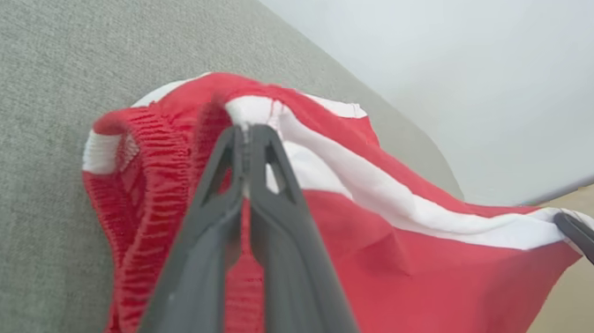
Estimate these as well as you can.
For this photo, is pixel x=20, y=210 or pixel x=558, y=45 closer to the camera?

pixel x=20, y=210

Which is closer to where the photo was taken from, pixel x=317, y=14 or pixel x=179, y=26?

pixel x=179, y=26

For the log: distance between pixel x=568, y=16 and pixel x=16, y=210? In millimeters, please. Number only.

864

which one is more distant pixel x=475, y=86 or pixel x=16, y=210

pixel x=475, y=86

